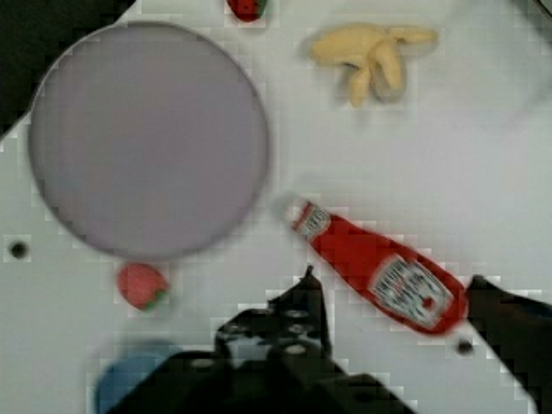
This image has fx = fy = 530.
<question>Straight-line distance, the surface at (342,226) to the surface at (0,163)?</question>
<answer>14.3 inches</answer>
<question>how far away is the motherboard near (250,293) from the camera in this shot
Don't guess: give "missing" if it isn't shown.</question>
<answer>missing</answer>
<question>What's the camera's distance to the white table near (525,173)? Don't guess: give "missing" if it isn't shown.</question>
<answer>22.0 inches</answer>
